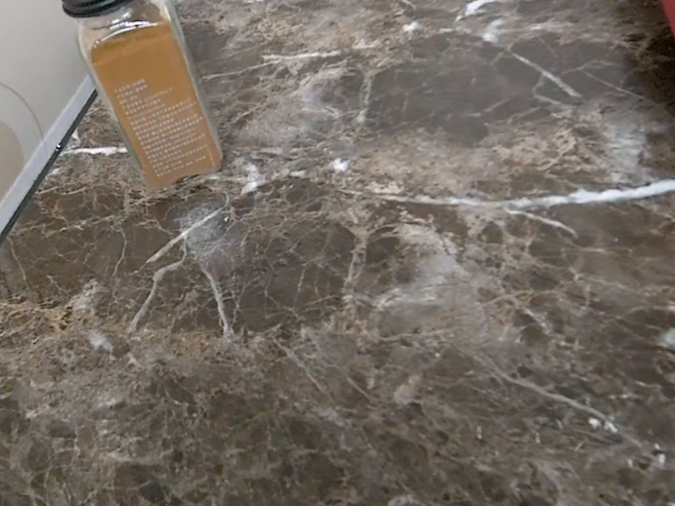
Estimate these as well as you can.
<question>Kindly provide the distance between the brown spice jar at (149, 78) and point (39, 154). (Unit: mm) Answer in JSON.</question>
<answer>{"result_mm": 204}</answer>
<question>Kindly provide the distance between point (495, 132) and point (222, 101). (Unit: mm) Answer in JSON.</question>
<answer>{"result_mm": 146}</answer>
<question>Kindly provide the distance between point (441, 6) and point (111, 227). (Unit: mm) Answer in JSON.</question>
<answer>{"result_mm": 220}</answer>
